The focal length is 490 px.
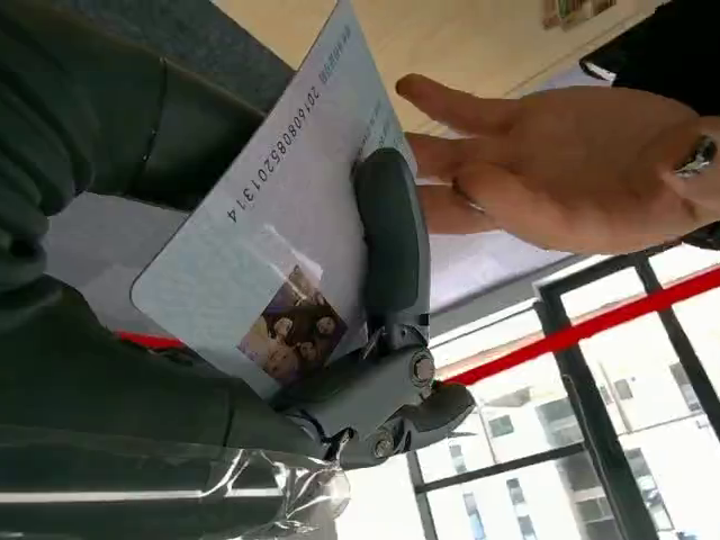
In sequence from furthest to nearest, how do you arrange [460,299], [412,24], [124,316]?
[460,299] → [124,316] → [412,24]

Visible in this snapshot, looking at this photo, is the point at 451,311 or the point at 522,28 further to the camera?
the point at 451,311

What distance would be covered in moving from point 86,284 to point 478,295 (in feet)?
7.681

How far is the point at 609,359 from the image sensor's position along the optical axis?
290.9 cm

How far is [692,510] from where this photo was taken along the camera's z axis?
8.014ft

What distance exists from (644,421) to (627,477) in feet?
1.090

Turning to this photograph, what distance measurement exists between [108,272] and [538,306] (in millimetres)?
2643

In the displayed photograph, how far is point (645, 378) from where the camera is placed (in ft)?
9.037

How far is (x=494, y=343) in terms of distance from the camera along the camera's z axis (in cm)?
356.8

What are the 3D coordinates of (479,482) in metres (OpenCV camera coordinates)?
(0.805, 1.425, 3.204)

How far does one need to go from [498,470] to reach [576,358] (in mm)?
903

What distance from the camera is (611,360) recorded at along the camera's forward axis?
2.898 meters

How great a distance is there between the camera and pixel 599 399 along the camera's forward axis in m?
2.872

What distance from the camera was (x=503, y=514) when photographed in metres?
3.050

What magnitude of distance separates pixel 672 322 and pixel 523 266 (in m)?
0.910

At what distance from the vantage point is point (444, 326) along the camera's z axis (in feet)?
11.337

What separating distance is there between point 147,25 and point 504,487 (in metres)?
3.124

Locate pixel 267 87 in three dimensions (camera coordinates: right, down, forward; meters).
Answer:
(-0.262, -0.520, 1.402)

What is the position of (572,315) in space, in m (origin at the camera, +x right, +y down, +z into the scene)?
(1.451, 0.313, 3.247)

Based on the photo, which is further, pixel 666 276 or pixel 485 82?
pixel 666 276

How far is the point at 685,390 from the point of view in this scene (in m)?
2.608

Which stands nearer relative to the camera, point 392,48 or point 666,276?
point 392,48

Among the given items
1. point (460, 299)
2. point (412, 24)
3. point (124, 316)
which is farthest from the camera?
point (460, 299)
